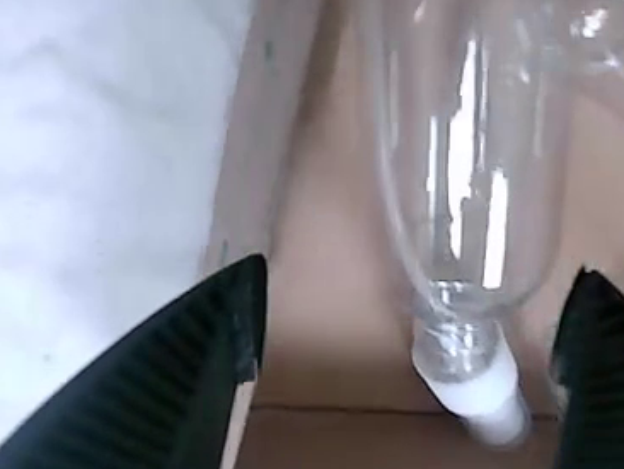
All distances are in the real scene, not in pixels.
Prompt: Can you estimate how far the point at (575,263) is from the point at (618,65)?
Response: That's roughly 58 millimetres.

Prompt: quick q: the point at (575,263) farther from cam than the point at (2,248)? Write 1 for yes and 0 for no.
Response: 1

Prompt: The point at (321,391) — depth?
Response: About 220 millimetres from the camera.

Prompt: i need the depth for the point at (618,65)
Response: 185 millimetres.

